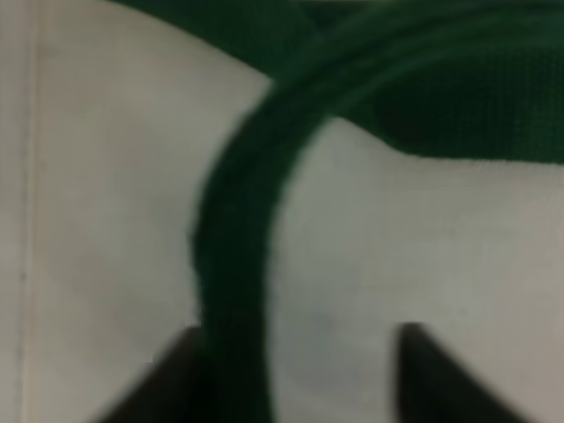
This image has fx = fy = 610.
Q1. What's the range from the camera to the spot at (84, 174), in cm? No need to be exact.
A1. About 20 cm

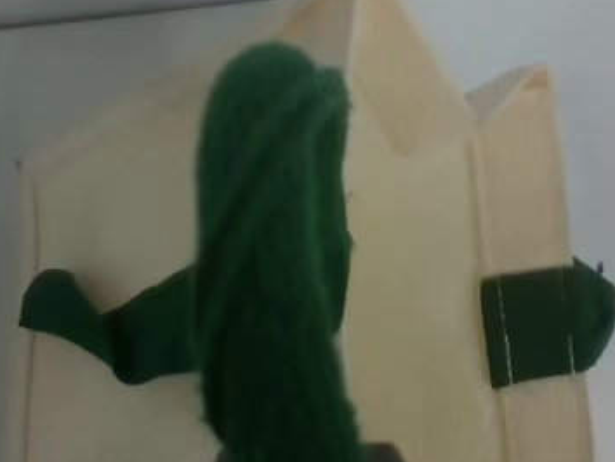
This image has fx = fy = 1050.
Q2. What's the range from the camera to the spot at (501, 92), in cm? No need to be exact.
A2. About 52 cm

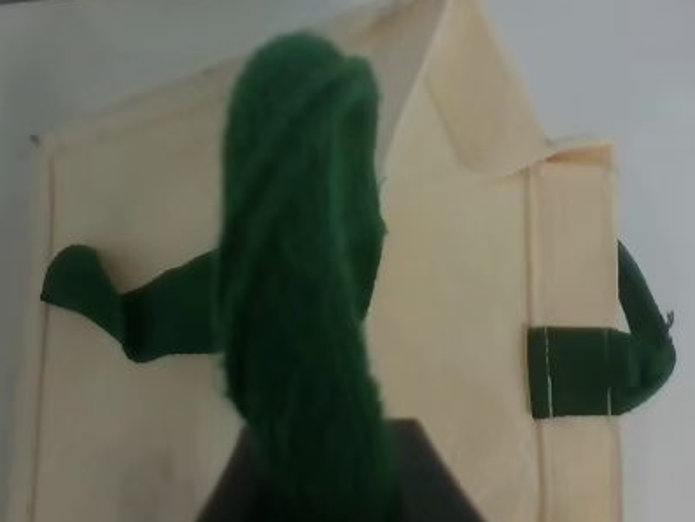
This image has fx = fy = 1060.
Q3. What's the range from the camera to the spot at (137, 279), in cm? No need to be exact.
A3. About 44 cm

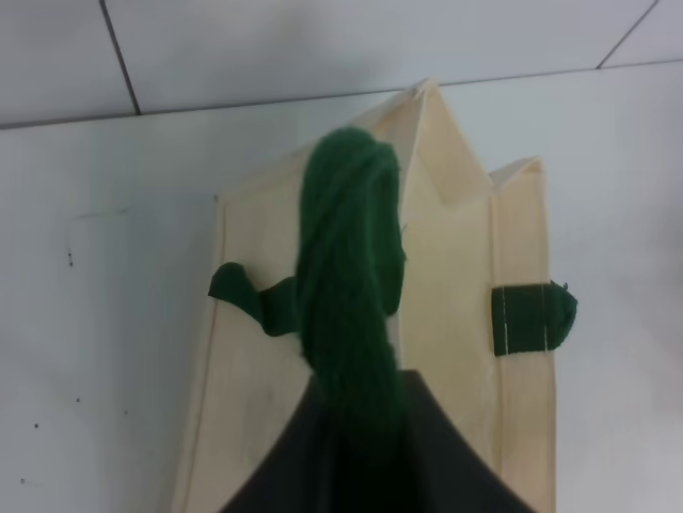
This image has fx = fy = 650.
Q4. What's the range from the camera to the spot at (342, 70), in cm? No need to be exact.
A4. About 50 cm

